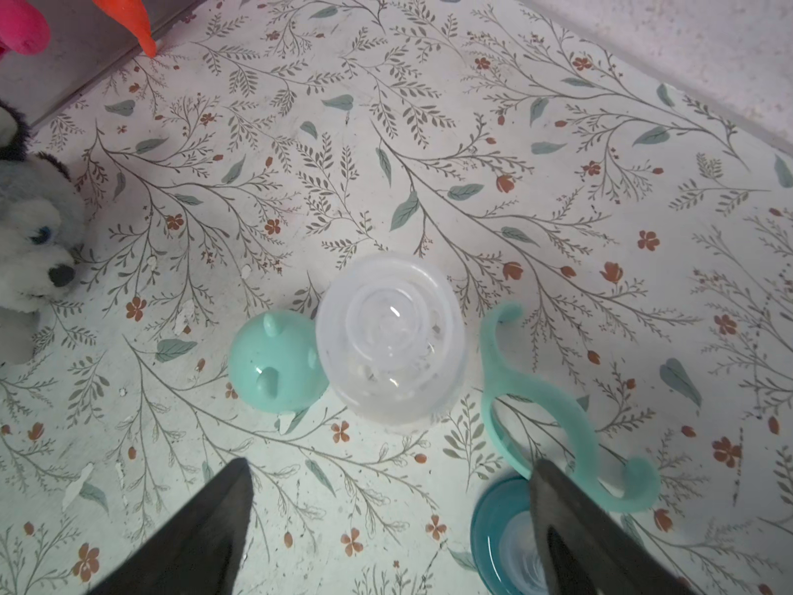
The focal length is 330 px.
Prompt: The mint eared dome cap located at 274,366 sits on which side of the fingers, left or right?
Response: left

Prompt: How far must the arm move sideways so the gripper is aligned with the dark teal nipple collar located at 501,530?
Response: right: 6.3 centimeters

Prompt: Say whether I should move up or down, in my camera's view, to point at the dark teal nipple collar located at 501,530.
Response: down

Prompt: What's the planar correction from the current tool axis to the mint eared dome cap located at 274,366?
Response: left: 7.3 centimeters, then down: 4.1 centimeters

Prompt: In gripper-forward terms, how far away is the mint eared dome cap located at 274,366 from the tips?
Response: about 10.0 centimeters

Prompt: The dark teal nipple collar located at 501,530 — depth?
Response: about 19.3 centimeters

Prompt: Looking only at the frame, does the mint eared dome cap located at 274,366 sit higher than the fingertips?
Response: yes

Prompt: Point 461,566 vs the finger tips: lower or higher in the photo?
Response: lower

